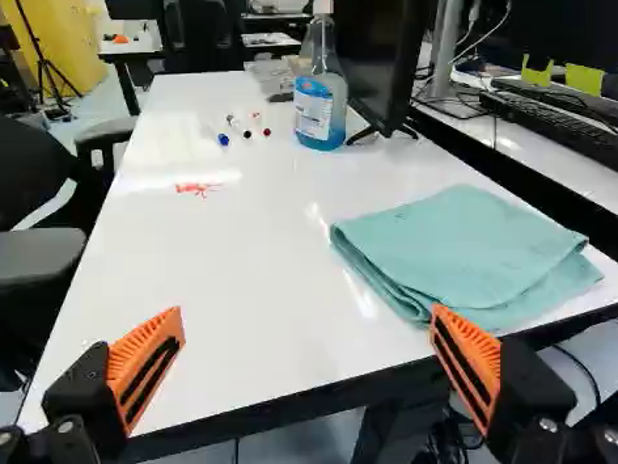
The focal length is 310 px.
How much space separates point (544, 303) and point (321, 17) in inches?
20.30

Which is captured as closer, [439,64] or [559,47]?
[559,47]

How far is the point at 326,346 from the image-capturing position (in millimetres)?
267

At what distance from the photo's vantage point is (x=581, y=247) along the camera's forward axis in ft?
1.168

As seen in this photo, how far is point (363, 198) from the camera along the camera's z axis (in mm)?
469

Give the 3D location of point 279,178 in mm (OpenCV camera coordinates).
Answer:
(-48, -86, 516)

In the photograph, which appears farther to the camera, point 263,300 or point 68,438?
point 263,300

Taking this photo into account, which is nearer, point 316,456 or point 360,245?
point 360,245

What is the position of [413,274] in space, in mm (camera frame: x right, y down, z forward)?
(105, 43, 315)

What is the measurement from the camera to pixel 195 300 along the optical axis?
11.98 inches

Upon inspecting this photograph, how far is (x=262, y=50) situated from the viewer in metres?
1.810

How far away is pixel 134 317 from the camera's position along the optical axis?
28.2 cm

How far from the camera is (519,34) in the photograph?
691mm

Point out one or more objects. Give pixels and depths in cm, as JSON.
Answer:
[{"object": "spray bottle", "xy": [322, 88], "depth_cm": 55.0}, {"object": "monitor", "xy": [377, 16], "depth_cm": 52.2}, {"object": "red scribble", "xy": [198, 190], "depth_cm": 48.0}, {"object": "folded green towel", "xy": [468, 248], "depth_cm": 34.9}, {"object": "white table", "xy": [250, 298], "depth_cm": 31.0}]

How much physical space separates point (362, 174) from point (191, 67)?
3.648ft

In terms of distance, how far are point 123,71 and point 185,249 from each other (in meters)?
1.847

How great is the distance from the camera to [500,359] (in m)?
0.122

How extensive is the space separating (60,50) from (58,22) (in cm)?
27.5
